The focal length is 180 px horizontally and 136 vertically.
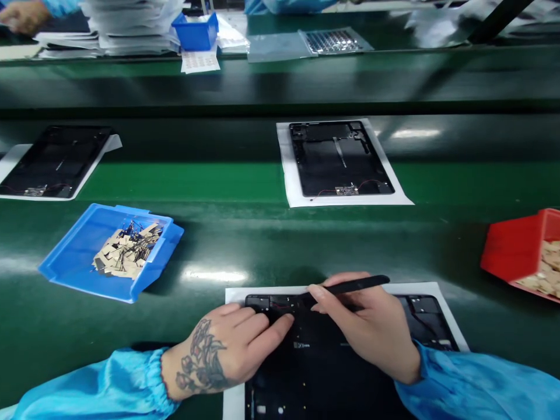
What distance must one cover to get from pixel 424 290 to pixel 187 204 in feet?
1.236

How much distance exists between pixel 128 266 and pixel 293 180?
1.045ft

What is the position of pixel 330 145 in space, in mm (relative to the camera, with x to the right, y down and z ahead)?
(102, -177, 404)

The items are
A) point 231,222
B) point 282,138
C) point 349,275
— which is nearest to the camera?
point 349,275

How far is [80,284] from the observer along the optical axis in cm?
20.1

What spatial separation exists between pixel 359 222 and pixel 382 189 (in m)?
0.098

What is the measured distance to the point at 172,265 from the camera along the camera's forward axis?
254 millimetres

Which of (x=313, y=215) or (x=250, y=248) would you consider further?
(x=313, y=215)

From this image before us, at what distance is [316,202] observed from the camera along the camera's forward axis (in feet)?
1.079

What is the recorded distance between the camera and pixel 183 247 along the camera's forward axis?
0.882ft

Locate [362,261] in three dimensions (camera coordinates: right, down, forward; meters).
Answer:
(0.116, 0.098, 0.292)

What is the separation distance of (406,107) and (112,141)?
1084mm

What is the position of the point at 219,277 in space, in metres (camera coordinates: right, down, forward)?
(-0.086, 0.126, 0.252)

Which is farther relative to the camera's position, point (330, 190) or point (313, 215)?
point (330, 190)

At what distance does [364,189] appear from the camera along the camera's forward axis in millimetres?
357

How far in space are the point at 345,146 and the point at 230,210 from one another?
293 millimetres

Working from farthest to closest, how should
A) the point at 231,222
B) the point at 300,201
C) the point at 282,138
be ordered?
the point at 282,138 → the point at 300,201 → the point at 231,222

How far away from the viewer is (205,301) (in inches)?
9.29

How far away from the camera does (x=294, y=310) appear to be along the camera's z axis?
24.4 centimetres

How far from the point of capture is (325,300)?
0.660ft

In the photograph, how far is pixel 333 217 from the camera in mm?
319

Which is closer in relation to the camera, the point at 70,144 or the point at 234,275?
the point at 234,275

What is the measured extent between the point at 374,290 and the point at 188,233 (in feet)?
0.835
